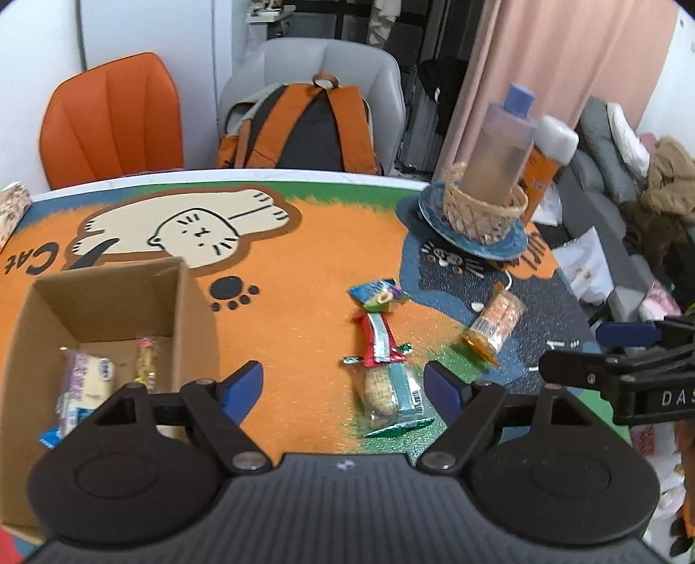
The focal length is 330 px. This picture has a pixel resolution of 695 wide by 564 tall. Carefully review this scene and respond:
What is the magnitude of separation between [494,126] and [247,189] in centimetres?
33.9

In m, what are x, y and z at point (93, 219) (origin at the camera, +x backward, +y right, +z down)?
(-0.370, -0.379, -0.105)

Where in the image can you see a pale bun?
(387, 395)

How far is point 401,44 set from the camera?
2.406 meters

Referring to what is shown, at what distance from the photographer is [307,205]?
0.426 meters

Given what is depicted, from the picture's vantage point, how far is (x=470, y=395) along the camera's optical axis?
0.097 metres

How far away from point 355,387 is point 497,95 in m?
1.612

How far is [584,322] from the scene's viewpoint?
0.355 meters

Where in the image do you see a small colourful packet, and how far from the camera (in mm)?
[380, 295], 304 mm

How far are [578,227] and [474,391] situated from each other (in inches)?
76.79

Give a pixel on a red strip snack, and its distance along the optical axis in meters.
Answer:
(378, 336), 0.276 meters

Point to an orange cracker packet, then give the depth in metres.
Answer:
(495,321), 0.307 metres

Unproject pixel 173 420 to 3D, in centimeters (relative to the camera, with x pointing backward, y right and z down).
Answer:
(-8.4, -5.3, 4.0)

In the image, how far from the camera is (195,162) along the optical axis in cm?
98.8

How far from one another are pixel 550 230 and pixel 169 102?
75.96 inches

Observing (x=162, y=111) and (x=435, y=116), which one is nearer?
(x=162, y=111)

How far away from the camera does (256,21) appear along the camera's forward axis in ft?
3.911

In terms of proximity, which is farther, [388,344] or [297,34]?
[297,34]

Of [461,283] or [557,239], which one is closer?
[461,283]

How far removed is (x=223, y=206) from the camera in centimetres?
40.8

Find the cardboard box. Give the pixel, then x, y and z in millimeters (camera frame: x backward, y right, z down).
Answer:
[109,300], at (-215, -194, 9)

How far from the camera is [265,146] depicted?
631 mm

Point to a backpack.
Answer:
(304, 130)
